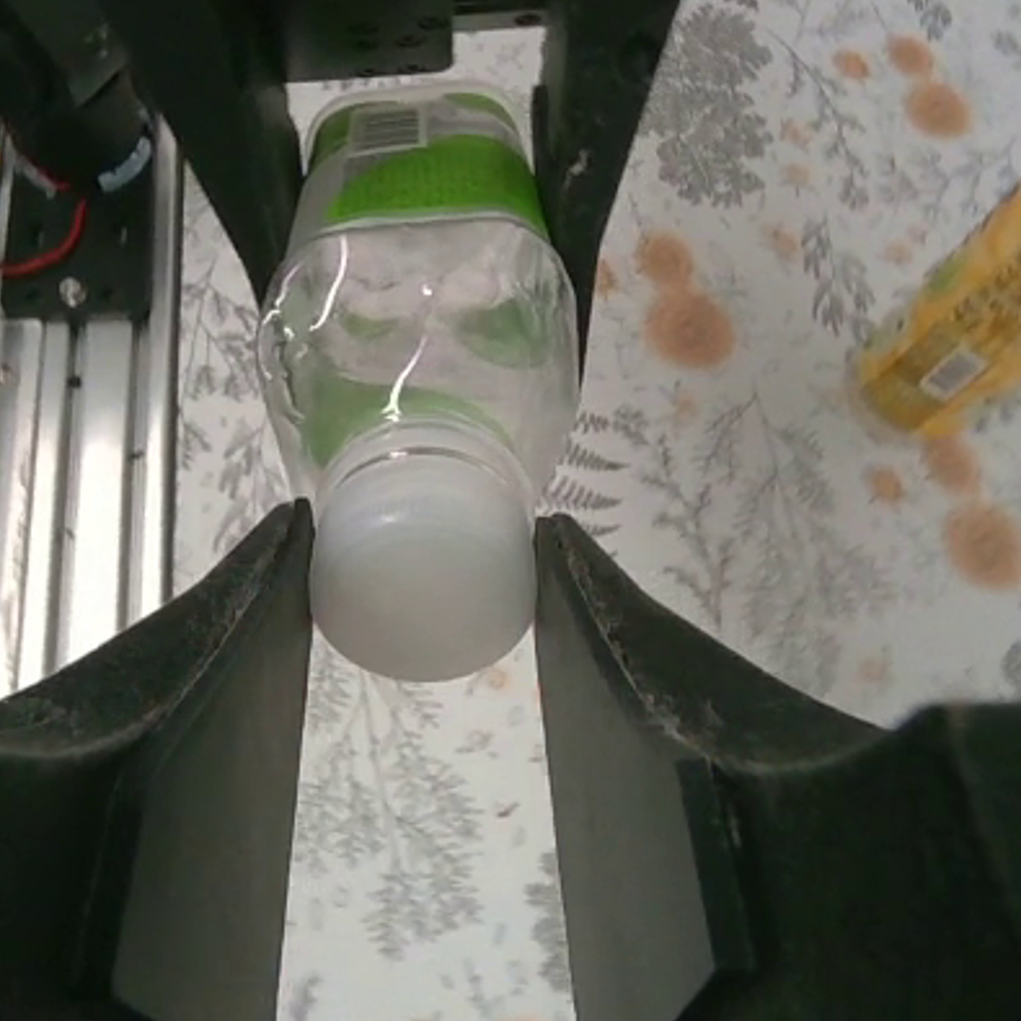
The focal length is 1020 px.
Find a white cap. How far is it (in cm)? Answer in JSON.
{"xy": [422, 557], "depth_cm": 13.4}
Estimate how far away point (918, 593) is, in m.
0.47
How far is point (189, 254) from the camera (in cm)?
51.4
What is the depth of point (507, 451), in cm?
15.2
